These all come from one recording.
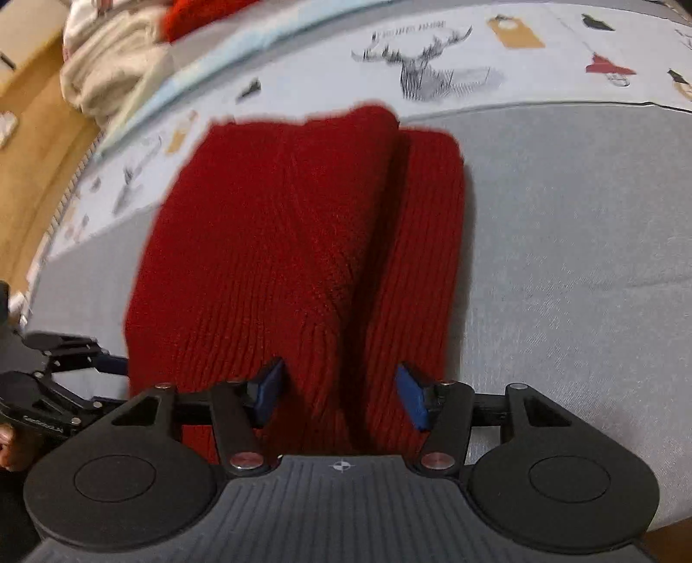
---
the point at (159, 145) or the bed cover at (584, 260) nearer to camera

The bed cover at (584, 260)

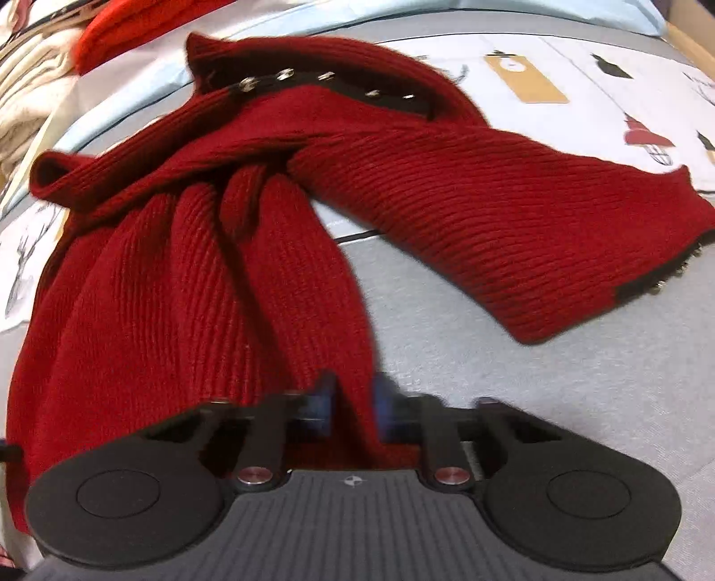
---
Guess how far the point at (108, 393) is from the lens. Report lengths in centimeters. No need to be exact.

About 14 centimetres

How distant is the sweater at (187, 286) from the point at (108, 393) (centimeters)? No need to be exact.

About 8 centimetres

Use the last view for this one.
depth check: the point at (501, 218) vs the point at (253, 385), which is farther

The point at (501, 218)

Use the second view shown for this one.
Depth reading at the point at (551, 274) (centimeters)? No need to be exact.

About 14 centimetres

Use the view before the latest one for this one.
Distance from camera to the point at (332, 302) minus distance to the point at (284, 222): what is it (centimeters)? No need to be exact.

About -3 centimetres

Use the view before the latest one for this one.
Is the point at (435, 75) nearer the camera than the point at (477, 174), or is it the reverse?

The point at (477, 174)

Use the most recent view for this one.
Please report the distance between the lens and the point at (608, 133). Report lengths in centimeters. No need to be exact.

About 21 centimetres

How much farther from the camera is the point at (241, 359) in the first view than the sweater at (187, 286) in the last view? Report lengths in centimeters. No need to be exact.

2 centimetres

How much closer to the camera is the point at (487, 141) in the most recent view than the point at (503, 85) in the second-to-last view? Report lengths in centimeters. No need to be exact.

11 centimetres

